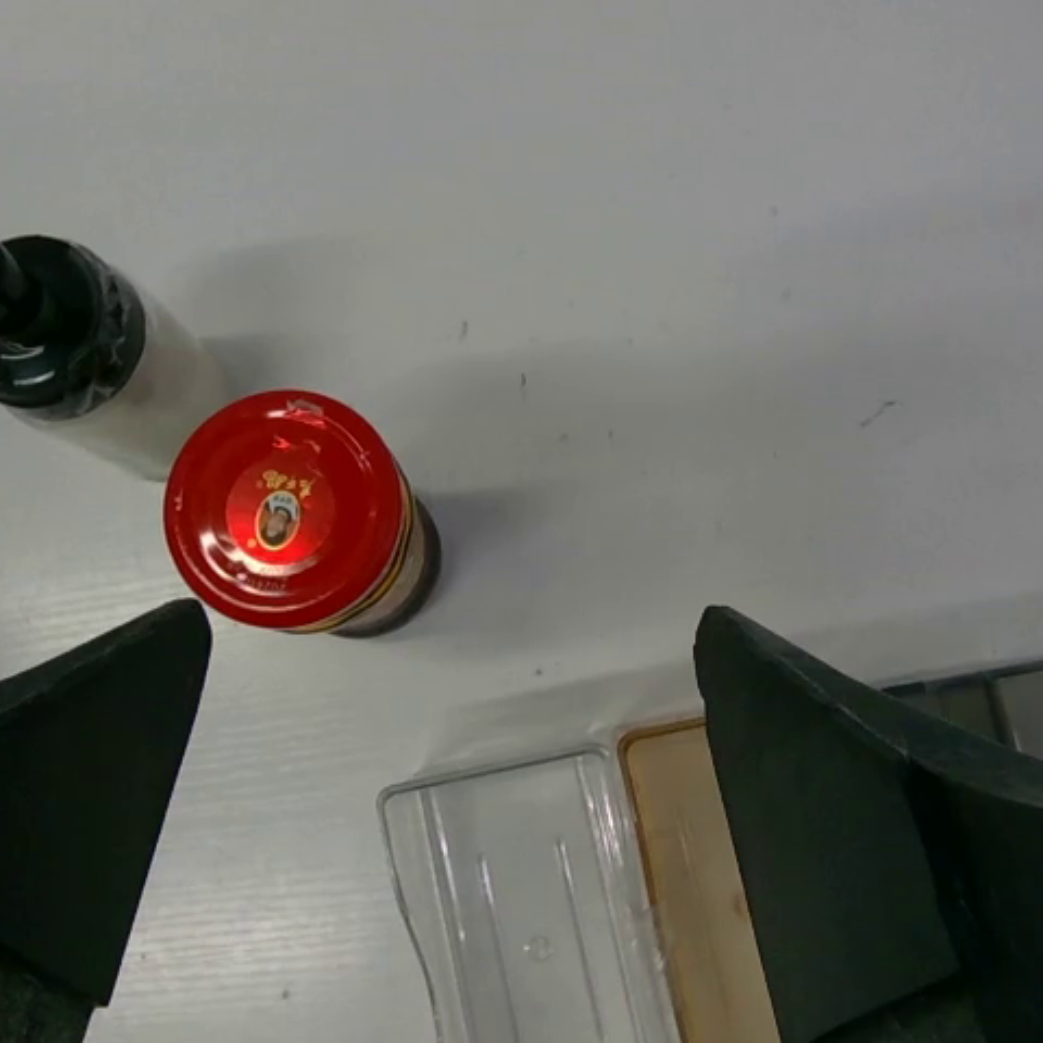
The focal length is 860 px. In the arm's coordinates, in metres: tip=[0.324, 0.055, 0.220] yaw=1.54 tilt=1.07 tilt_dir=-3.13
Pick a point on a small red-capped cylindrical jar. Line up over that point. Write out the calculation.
Small red-capped cylindrical jar: pixel (298, 531)
Spot straight below the gripper: (509, 657)
Offset right in the image ≈ -0.048 m
Offset up in the image ≈ 0.029 m
Image right, in the arm's axes = (cos(yaw), sin(yaw)) = (cos(1.54), sin(1.54)) = (0.031, 1.000)
Image up, in the arm's axes = (-sin(yaw), cos(yaw)) = (-1.000, 0.031)
Move = offset right × image right + offset up × image up = -0.048 × (0.031, 1.000) + 0.029 × (-1.000, 0.031) = (-0.030, -0.047) m
Goal = tip + move = (0.324, 0.055) + (-0.030, -0.047) = (0.294, 0.008) m
Distance to move = √((-0.030)² + (-0.047)²) = 0.056 m
Lined up before moving (within 0.02 m)? 0.056 ≥ 0.02, so no
